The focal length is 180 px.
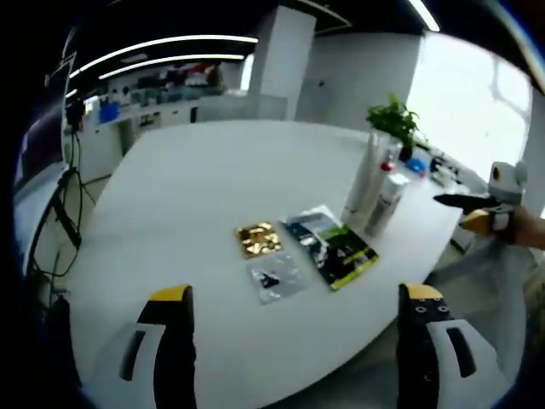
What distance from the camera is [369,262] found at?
0.267 m

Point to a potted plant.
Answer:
(392,124)

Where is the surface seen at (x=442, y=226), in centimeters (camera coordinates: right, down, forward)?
(48.3, 5.2, 41.8)

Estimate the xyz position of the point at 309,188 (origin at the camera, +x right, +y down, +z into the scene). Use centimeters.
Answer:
(4.8, -5.1, 42.9)

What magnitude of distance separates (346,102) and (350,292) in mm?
2945

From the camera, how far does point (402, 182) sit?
0.864 ft

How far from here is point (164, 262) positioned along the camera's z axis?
0.206m

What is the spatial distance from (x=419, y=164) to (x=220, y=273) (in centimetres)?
102.6

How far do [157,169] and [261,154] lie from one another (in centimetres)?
32.5

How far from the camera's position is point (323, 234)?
0.303m

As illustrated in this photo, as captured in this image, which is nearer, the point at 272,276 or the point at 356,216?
the point at 272,276

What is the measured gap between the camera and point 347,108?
2414 millimetres

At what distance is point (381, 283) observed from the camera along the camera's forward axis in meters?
0.240

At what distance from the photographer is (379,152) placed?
0.864 ft

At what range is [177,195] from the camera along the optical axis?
32.7 centimetres

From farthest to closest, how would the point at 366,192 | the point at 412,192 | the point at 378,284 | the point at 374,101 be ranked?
the point at 374,101 → the point at 412,192 → the point at 366,192 → the point at 378,284

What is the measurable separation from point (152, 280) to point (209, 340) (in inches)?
4.50

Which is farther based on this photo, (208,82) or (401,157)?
(208,82)
